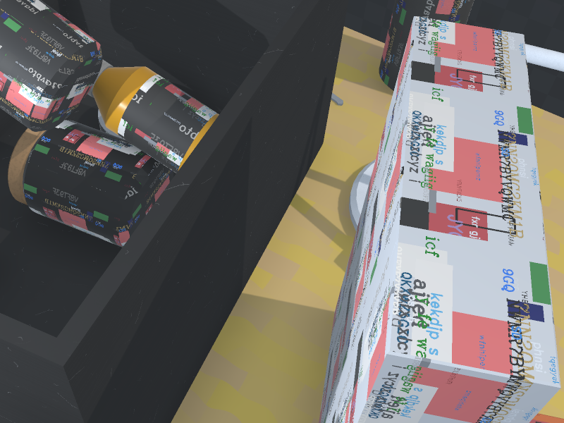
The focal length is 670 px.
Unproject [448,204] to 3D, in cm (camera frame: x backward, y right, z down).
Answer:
(-26.0, 6.5, -0.3)

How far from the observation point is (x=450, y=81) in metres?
0.31

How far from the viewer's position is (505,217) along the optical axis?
25.8 cm

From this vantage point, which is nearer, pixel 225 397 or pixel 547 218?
pixel 225 397

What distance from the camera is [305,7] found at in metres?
0.46

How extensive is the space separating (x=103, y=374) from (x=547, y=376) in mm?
208

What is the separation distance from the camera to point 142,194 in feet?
1.76

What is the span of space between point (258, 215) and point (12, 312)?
0.21 meters

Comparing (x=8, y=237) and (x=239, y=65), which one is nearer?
(x=8, y=237)

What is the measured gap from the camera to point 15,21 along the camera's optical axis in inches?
17.55

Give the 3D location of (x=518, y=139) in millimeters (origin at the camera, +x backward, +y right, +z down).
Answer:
(-287, 102, -31)

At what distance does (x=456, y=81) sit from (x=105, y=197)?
313 mm

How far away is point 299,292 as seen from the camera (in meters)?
0.57

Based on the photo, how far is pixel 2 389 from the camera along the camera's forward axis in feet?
1.11

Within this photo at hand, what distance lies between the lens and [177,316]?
412 millimetres

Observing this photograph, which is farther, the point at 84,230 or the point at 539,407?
the point at 84,230

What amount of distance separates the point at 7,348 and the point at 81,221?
262mm

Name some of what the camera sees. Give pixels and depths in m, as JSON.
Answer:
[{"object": "jar", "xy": [86, 180], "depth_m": 0.530}, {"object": "bottle", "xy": [151, 113], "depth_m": 0.507}, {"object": "box", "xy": [448, 247], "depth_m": 0.246}]
